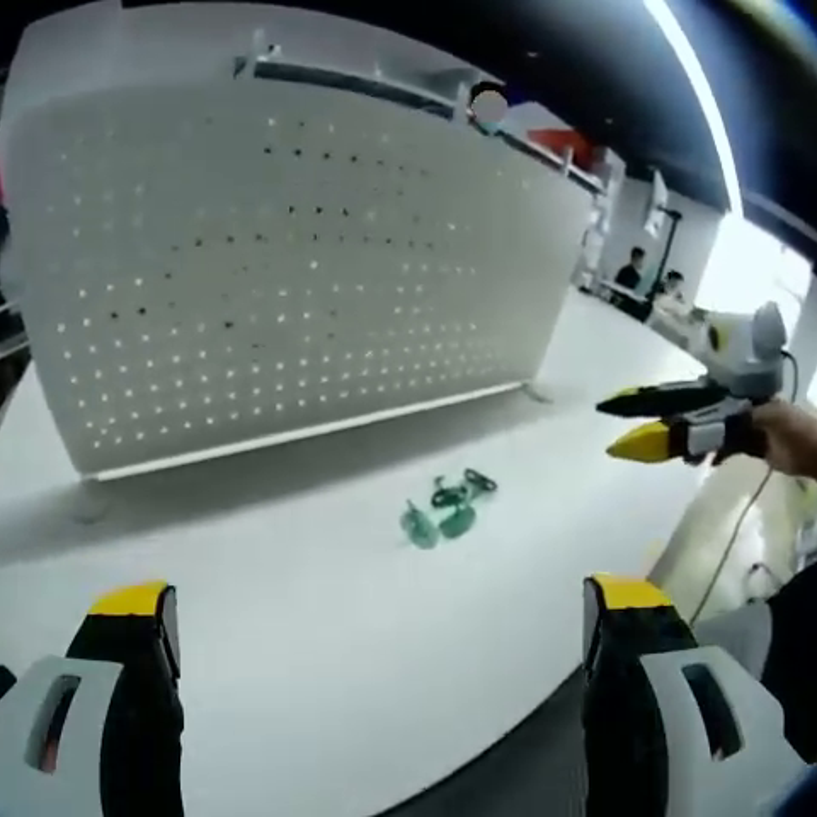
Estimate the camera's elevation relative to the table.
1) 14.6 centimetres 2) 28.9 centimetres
2

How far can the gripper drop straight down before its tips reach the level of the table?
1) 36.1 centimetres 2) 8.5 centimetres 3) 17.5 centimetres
3

